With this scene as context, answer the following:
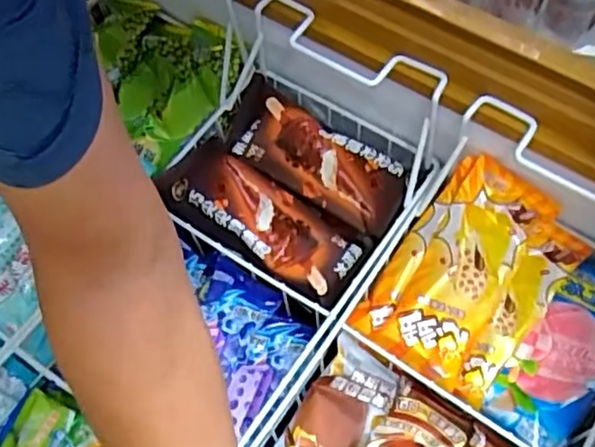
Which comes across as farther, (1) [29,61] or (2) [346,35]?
(2) [346,35]

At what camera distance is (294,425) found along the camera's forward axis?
55.4 centimetres

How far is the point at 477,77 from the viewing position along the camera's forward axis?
1.739ft

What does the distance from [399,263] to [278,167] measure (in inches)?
6.12

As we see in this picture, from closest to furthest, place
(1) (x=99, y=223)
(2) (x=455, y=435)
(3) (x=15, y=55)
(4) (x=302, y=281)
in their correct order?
(3) (x=15, y=55) < (1) (x=99, y=223) < (2) (x=455, y=435) < (4) (x=302, y=281)

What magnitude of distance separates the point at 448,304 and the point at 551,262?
104 mm

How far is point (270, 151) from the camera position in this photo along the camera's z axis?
643 millimetres

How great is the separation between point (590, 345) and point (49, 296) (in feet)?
1.35

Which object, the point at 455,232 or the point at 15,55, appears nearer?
the point at 15,55

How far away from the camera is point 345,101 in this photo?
0.65 meters

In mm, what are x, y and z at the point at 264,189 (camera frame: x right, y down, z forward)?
(-32, -32, 627)

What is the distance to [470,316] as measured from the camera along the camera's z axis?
54.3cm

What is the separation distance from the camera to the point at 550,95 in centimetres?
50.8

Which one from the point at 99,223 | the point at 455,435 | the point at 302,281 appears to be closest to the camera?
the point at 99,223

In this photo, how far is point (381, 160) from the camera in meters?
0.62

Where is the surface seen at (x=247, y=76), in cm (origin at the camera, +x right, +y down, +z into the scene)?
(-5.0, -14.8, 66.3)

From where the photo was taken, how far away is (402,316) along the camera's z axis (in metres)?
0.54

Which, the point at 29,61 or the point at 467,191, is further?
the point at 467,191

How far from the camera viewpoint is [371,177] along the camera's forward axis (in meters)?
0.62

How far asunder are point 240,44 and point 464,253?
300mm

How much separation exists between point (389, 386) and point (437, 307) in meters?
0.08

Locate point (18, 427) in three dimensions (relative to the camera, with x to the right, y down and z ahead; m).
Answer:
(-0.250, 0.183, 0.597)

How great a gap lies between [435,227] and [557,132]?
0.13 m
